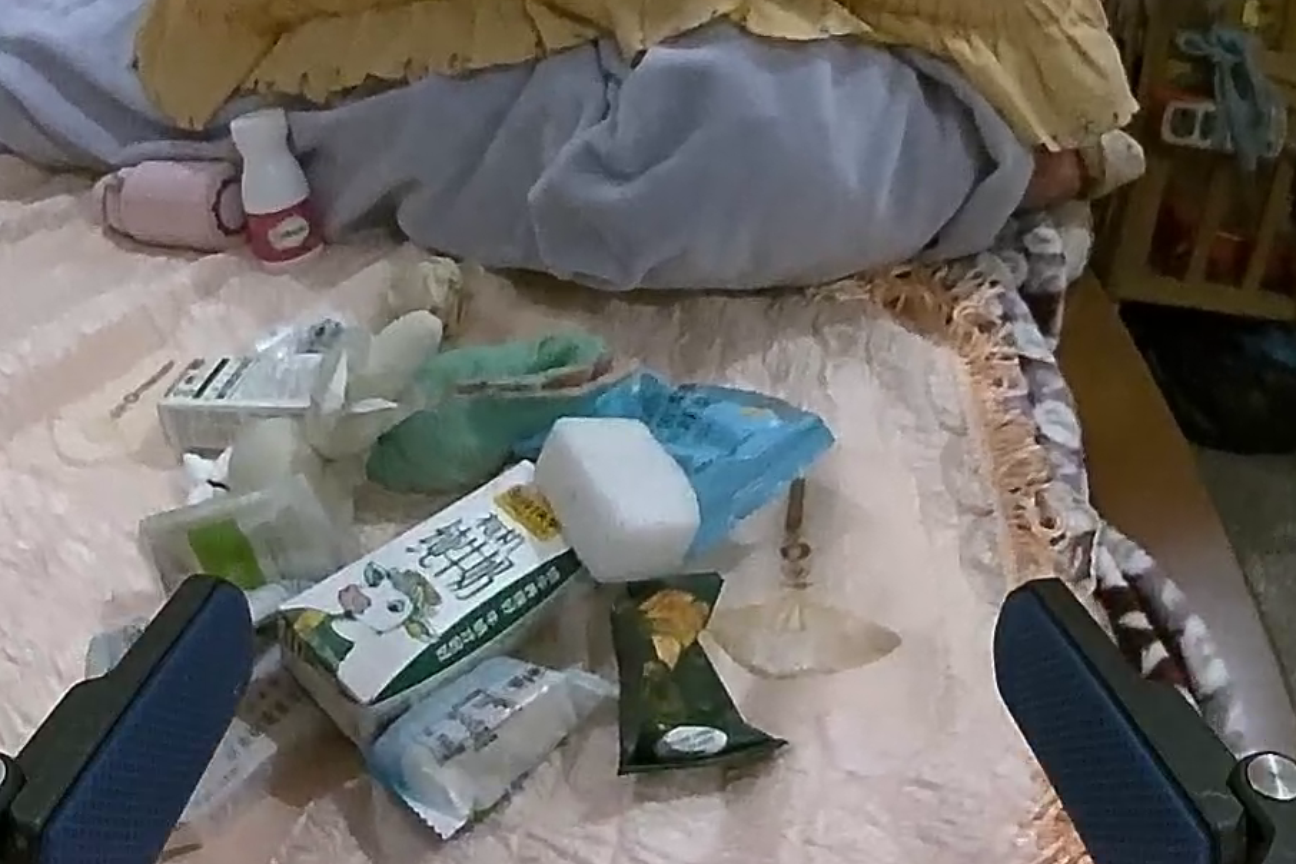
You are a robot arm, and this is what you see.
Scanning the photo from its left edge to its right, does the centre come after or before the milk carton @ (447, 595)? After.
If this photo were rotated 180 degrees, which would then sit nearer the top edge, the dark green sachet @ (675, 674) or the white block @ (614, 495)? The dark green sachet.
